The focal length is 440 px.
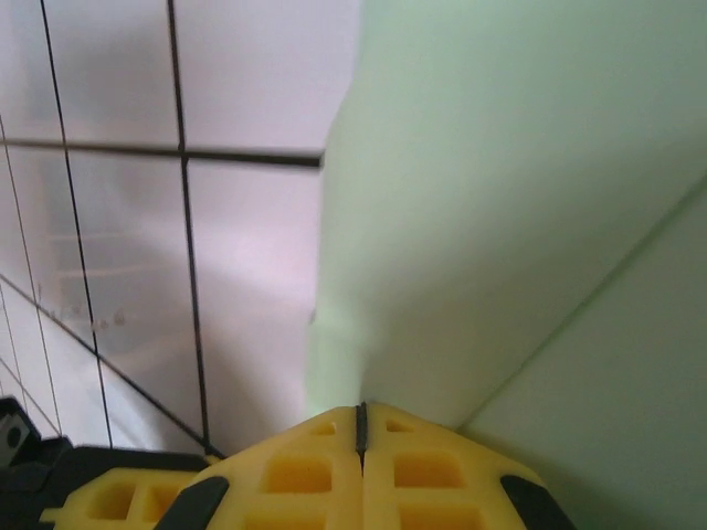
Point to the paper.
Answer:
(497, 211)

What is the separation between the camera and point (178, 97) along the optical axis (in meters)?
0.122

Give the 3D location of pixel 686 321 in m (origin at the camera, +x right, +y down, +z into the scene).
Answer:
(0.043, 0.007, 0.056)

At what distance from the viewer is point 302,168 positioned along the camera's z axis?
96 millimetres

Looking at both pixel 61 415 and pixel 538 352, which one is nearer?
pixel 538 352

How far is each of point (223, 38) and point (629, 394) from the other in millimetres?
110

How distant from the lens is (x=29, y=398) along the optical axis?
1.170 ft

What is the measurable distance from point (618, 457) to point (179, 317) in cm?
13.0

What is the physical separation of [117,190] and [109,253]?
3.2 cm

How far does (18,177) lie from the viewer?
0.809ft

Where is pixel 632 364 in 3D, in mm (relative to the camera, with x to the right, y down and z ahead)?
(39, 13, 61)

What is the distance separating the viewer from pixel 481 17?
0.212ft

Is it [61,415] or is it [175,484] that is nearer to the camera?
[175,484]

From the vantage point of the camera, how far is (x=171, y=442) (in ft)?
0.576

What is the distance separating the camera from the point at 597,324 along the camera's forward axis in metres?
0.063

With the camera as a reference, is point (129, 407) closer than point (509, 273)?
No

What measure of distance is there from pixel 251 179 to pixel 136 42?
0.216 ft

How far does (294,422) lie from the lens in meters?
0.117
